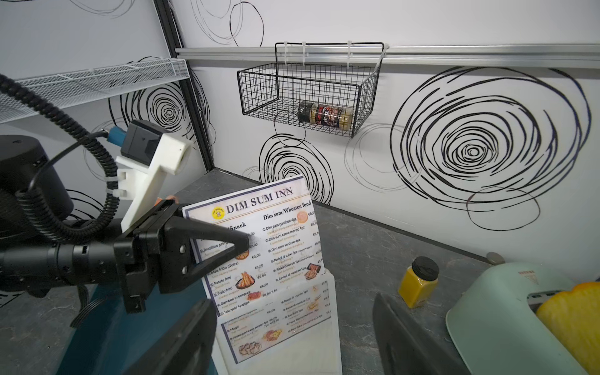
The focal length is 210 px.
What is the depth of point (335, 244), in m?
0.58
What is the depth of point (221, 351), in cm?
24.3
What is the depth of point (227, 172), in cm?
93.2
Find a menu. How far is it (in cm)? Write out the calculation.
Pixel: (269, 211)
Edge pixels: (242, 190), (273, 294)
Span in pixels = √((273 - 242)² + (294 - 190)²) = 109 px
Physical span ≈ 12.4 cm
Depth = focal length × physical span / span in pixels = 210 × 12.4 / 109 = 23.9 cm
